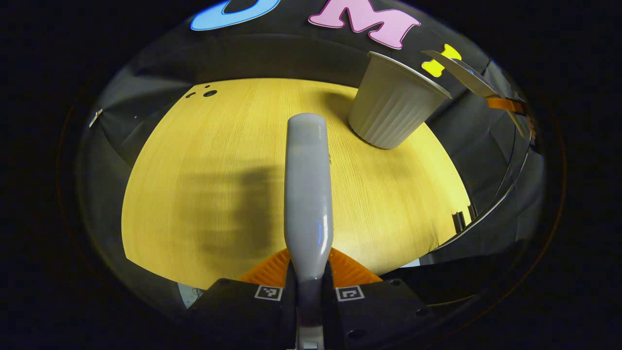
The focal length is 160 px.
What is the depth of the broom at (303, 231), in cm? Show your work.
Physical span ≈ 3.4 cm
Edges: (284, 231), (333, 231)
Span in pixels = 333 - 284 = 49 px
Distance = focal length * physical span / span in pixels = 160 * 3.4 / 49 = 11.1 cm
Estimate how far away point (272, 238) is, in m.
0.212
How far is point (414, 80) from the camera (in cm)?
16.0
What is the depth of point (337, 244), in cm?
22.8
